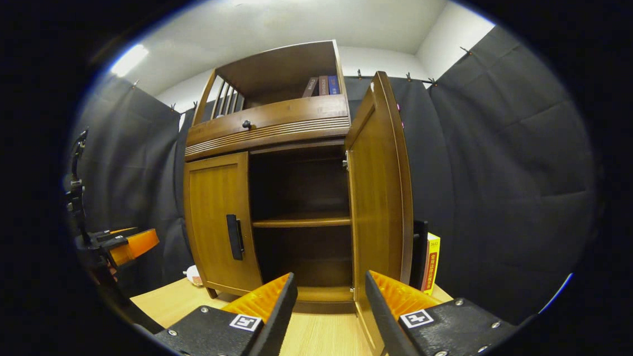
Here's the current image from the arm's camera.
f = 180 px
Please report the distance between the lens and point x=297, y=258. Give it in centimetres. Return JSON. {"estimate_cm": 79.4}
Point x=378, y=263 is how far from point x=234, y=236? Give it in centimetres. Return JSON. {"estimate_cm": 38.7}
Measured from the camera, is point x=440, y=112 farther than point x=449, y=283? Return JSON. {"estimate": true}
How far into the scene is point x=273, y=155, counting from the camera? Give it in centimetres. Return JSON. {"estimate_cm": 55.1}
What is the true 3D distance from point x=449, y=283 to point x=440, y=112? Give it in centimetres. Return JSON. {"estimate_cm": 131.1}
How much is the distance from point x=297, y=258 to point x=222, y=243? Give it in centimetres. Return JSON. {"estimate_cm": 43.9}
Estimate the distance between the camera and point x=234, y=236. Give it in centimetres. Return JSON. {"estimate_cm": 42.9}
